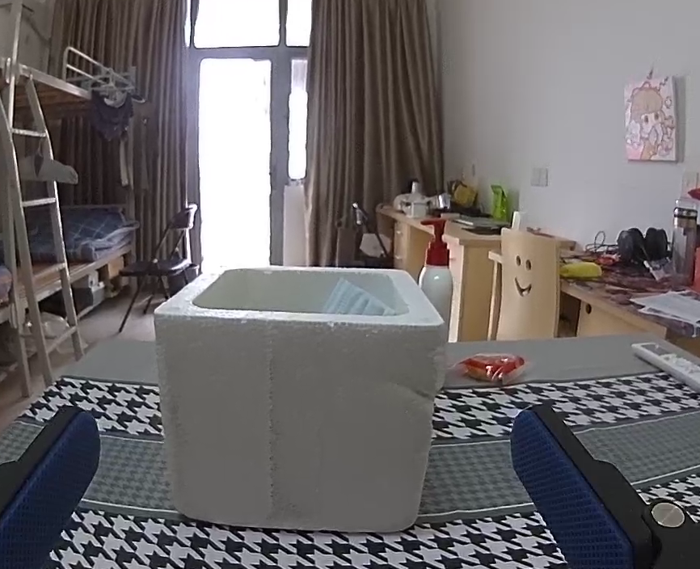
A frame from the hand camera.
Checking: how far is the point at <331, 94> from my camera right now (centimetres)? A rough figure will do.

363 centimetres

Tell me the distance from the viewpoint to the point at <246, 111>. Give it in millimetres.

3734 millimetres

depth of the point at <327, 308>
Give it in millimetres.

368 millimetres

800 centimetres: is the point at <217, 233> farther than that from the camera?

No

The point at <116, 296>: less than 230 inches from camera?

Yes

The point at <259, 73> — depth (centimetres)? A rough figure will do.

369 centimetres

